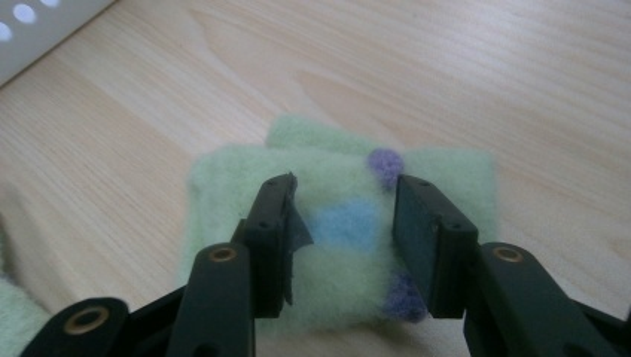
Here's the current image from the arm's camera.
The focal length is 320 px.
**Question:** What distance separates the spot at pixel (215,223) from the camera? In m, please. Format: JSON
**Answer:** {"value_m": 0.117}

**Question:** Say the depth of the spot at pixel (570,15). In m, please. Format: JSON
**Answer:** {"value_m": 0.170}

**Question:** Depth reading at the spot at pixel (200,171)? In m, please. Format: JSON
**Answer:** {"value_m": 0.145}

